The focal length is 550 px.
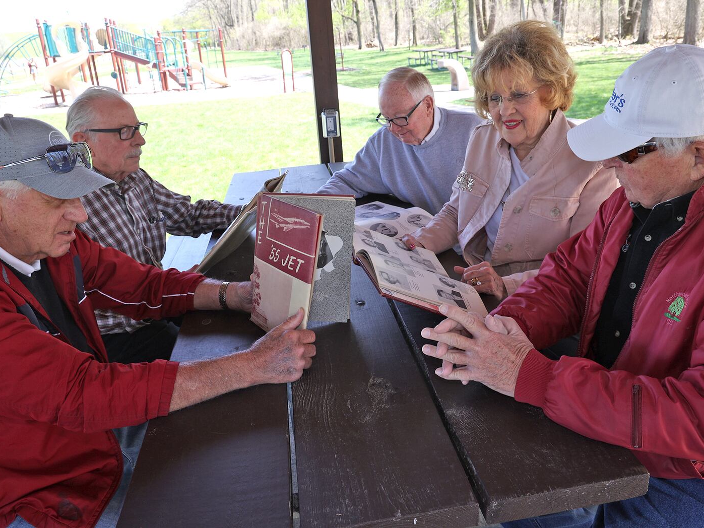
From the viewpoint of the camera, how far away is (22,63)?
26.0ft

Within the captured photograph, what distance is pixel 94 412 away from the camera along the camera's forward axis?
108cm

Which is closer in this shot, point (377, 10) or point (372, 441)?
point (372, 441)

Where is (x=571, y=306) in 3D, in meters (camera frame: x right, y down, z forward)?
(0.57, 0.11, 1.44)

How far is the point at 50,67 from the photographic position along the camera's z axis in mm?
8034

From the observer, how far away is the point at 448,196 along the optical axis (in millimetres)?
2638

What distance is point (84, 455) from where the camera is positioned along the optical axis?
4.03 feet

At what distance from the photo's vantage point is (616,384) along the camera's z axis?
38.7 inches

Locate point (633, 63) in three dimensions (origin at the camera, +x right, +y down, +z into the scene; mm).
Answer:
(594, -422, 1165)

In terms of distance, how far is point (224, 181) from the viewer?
7.62 metres

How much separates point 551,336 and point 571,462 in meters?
0.50

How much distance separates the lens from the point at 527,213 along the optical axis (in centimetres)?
182

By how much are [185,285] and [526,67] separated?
1.28 m

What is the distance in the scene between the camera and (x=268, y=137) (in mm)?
8988

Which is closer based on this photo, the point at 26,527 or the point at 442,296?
the point at 26,527

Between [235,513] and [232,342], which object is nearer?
[235,513]

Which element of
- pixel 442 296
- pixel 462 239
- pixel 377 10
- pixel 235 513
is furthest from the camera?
pixel 377 10

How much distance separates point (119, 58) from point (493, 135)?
8.30 metres

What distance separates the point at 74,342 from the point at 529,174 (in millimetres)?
1479

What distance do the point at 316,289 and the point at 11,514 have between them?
801 mm

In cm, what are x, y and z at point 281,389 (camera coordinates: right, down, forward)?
(-15, 27, 119)

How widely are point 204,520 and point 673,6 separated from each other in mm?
7929

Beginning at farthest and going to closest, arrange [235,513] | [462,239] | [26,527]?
[462,239] → [26,527] → [235,513]
